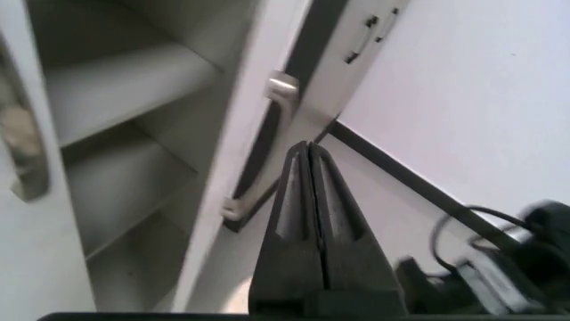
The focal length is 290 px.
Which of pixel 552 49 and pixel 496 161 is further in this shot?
pixel 496 161

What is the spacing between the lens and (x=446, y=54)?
3.314 feet

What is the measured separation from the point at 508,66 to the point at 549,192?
0.472m

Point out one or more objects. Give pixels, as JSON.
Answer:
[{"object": "shelves", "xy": [116, 85]}]

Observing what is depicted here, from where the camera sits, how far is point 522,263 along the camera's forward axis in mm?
251

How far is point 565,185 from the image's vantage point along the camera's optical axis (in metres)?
0.991

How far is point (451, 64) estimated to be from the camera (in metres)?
1.018

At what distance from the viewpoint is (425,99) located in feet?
3.644

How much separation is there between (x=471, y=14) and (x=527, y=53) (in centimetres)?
21.5

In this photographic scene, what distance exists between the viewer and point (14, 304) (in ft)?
0.701

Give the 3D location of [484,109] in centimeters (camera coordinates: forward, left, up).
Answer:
(104.1, -72.4, 19.4)

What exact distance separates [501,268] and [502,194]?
1.148 meters

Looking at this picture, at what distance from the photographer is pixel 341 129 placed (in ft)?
4.175

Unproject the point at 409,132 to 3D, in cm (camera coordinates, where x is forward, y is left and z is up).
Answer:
(120.1, -51.8, 12.7)

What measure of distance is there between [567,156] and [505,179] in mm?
199

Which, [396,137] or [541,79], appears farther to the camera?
[396,137]

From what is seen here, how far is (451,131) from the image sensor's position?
3.694ft
